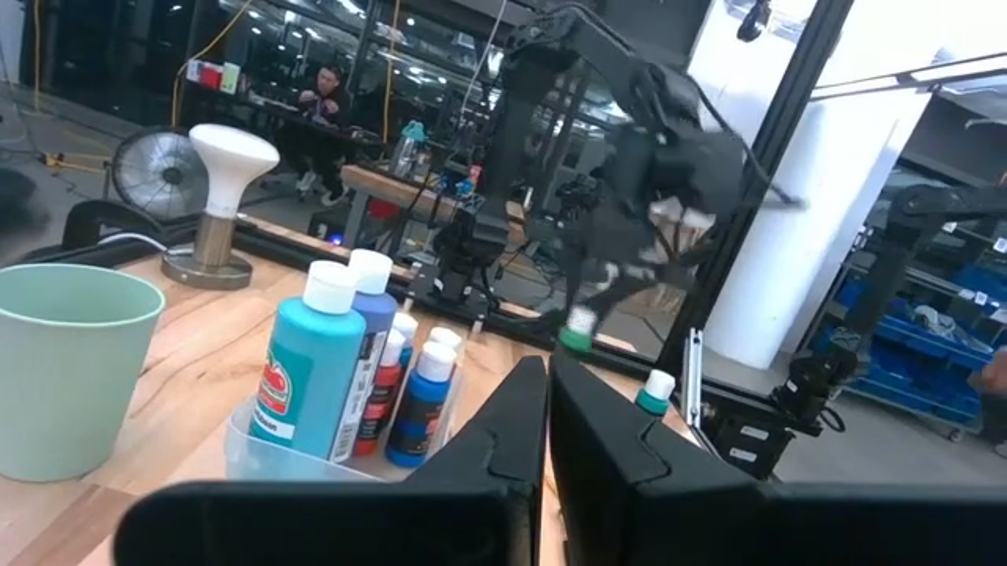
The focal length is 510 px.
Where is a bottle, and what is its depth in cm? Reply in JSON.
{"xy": [317, 340], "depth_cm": 27.6}
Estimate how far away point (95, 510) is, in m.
0.280
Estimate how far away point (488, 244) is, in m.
0.737
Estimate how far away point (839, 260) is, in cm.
356.7
